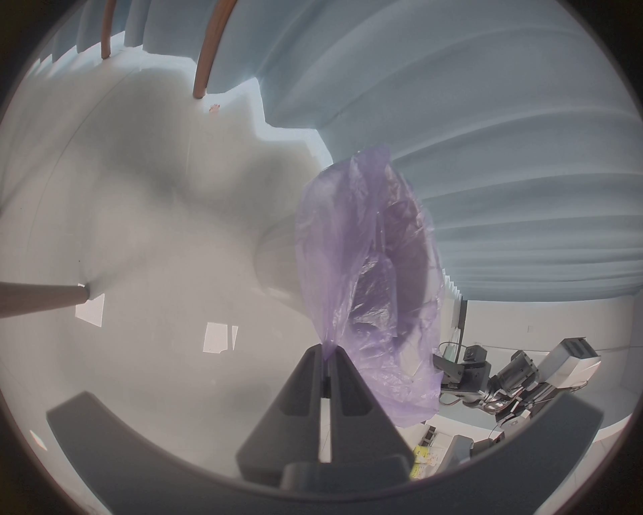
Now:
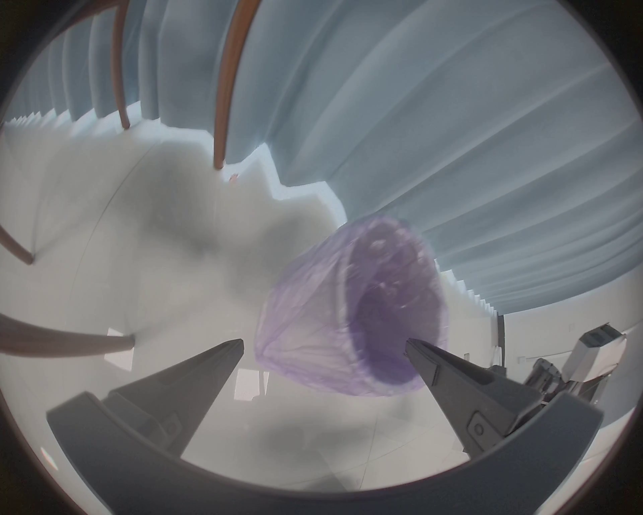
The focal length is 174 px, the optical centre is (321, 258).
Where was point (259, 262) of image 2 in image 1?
[234, 205]
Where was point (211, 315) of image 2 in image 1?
[176, 263]
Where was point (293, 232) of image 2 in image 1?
[274, 177]
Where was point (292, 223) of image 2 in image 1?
[275, 166]
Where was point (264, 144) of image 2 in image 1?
[255, 78]
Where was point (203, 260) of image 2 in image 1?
[171, 199]
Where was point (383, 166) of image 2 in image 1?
[385, 120]
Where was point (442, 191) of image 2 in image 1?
[440, 161]
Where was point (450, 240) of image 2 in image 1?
[436, 214]
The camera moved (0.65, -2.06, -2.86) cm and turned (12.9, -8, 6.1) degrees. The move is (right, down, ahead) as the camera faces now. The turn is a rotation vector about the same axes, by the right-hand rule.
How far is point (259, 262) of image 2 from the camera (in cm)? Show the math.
Same point in image 1: (234, 205)
Lens distortion: too large to triangulate
Depth by eye ≈ 37.1 cm
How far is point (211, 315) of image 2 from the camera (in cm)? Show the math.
Same point in image 1: (176, 263)
Lens distortion: too large to triangulate
Depth by eye ≈ 28.9 cm
